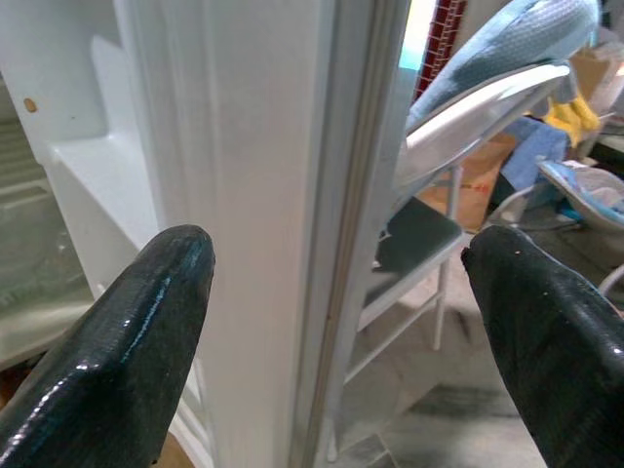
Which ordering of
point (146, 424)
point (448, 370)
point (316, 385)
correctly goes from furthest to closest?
point (448, 370) → point (316, 385) → point (146, 424)

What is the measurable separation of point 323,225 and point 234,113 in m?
0.079

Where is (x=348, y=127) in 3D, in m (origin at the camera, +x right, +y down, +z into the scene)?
(0.018, -0.050, 0.194)

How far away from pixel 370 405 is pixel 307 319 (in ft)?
2.303

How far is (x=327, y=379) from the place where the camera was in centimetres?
32.3

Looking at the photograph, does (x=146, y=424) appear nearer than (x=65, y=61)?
Yes

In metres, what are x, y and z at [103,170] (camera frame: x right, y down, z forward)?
(-0.229, -0.065, 0.436)

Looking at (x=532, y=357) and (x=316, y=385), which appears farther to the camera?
(x=316, y=385)

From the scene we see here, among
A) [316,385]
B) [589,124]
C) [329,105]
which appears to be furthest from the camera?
[589,124]

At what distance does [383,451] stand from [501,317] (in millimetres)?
862

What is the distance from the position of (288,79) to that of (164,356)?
0.147 m

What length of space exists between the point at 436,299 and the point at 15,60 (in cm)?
86.9

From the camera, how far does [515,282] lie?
0.080 m

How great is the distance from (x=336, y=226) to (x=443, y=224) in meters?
0.604

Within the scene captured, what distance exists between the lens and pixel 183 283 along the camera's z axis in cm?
7.8

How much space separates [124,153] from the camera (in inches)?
17.84

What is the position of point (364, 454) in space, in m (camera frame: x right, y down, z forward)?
(0.108, 0.463, 0.809)

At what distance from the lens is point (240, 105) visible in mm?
201

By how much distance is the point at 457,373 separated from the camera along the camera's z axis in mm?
967

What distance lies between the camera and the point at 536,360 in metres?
0.072

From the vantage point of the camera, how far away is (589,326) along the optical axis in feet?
0.203

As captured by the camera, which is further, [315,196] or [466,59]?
[466,59]

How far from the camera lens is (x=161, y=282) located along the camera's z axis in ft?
0.231
